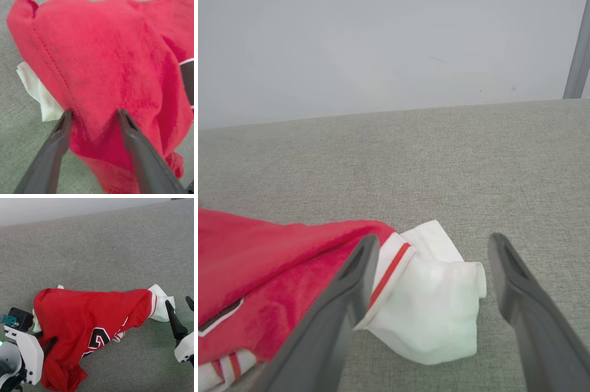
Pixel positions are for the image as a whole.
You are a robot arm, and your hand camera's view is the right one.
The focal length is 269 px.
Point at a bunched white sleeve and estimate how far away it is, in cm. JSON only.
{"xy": [433, 311], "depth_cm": 15.0}
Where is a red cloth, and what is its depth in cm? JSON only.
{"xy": [270, 311], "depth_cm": 13.3}
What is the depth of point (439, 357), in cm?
14.6
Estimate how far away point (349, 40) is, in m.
0.482
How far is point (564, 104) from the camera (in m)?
0.379
